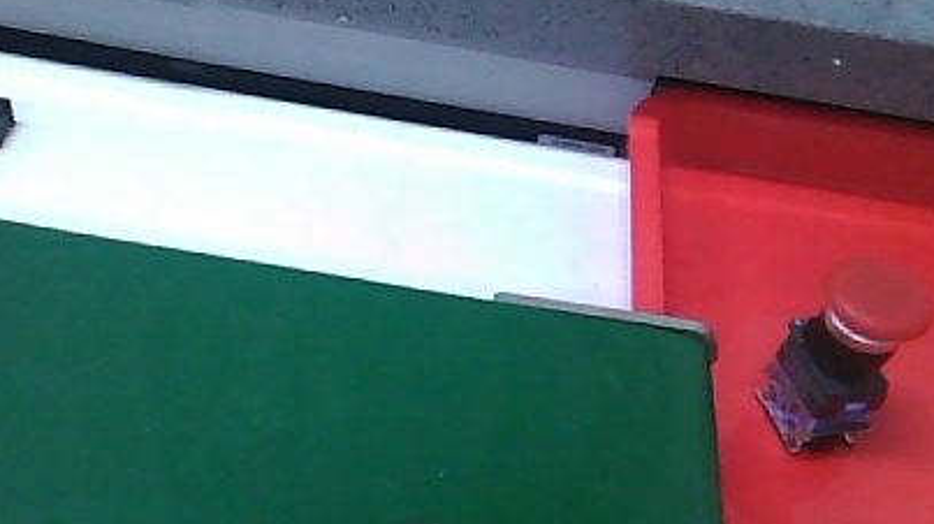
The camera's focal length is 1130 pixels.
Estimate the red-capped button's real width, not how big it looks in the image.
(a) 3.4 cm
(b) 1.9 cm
(a)
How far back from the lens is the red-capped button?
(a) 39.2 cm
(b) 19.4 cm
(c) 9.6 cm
(a)
